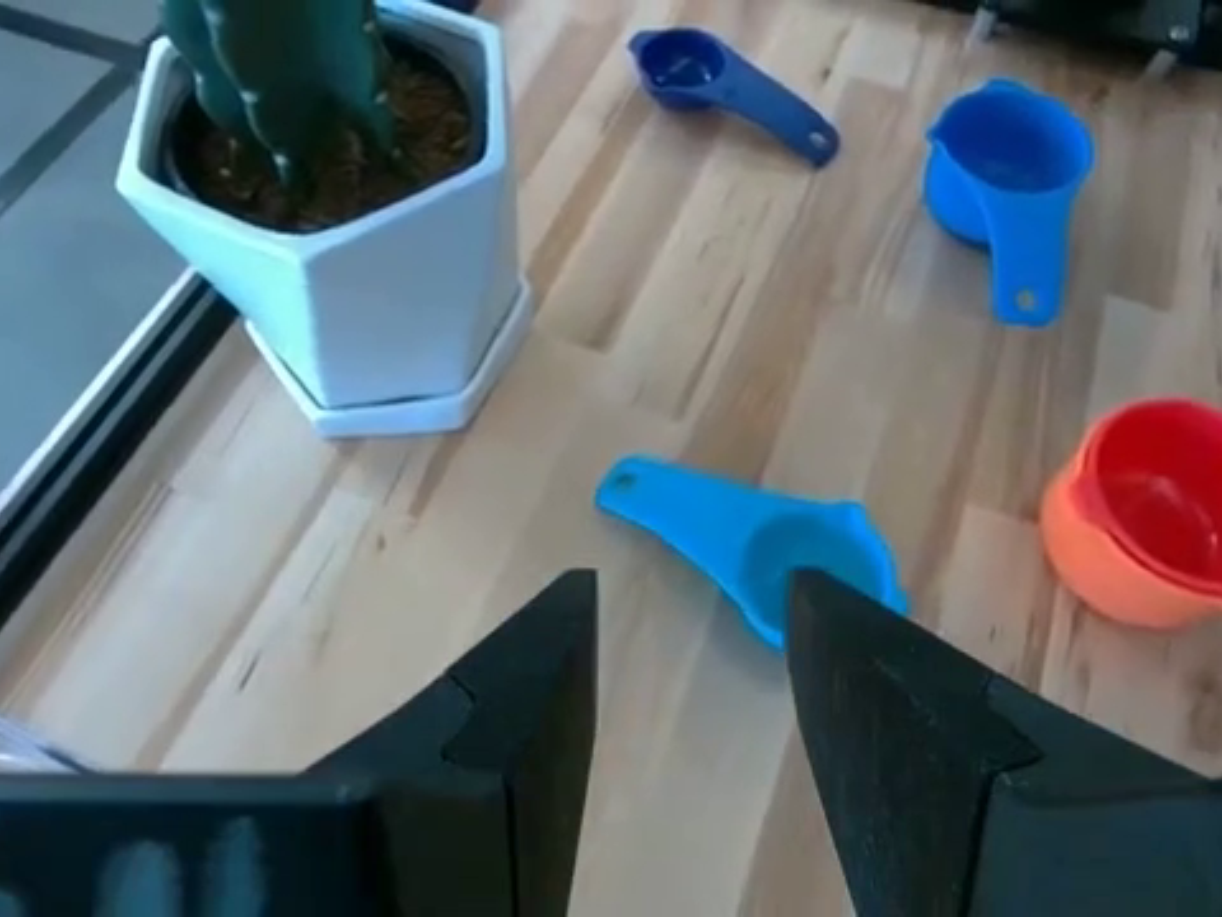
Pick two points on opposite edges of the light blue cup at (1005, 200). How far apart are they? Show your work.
True span ≈ 7.4 cm
Opposite edges: (925, 182), (1069, 216)
Span in the image = √((1069 − 925)² + (216 − 182)²) = 148 px
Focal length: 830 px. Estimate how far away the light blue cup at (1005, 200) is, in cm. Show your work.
Depth = focal length × true span ÷ span in the image = 830 × 7.4 ÷ 148 = 41.5 cm
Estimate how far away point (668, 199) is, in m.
0.454
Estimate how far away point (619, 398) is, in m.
0.395
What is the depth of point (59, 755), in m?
0.319
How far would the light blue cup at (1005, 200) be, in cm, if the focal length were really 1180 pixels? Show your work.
Depth = focal length × true span ÷ span in the image = 1180 × 7.4 ÷ 148 = 59.0 cm
